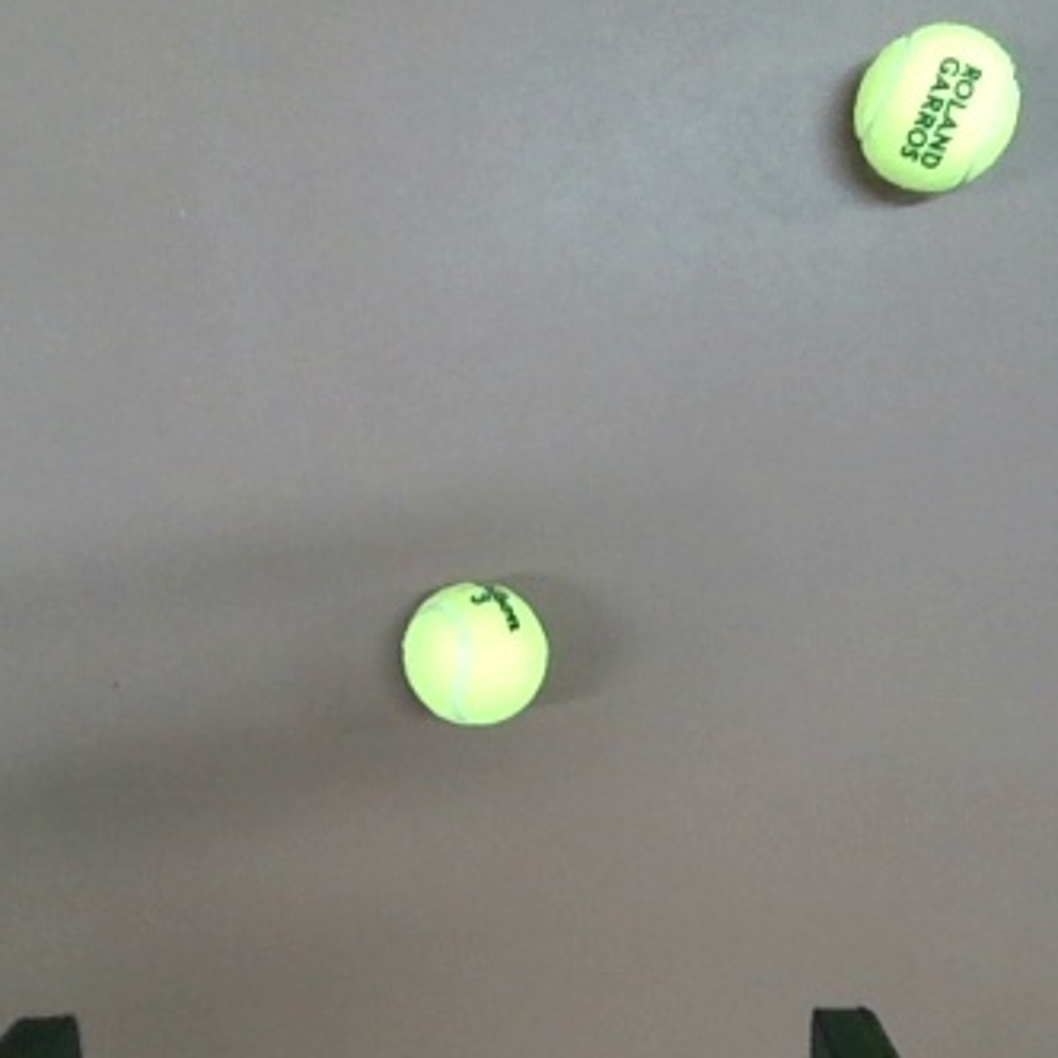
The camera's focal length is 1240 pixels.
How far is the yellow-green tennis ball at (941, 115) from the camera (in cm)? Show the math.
Actual size ≈ 6.5 cm
Edges: (902, 36), (972, 176)
Size in pixels = √((972 − 902)² + (176 − 36)²) = 157 px
Depth = focal length × actual size ÷ size in pixels = 1240 × 6.5 ÷ 157 = 51.3 cm
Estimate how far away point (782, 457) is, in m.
0.604
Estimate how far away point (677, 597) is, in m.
0.619
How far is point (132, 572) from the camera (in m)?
0.618
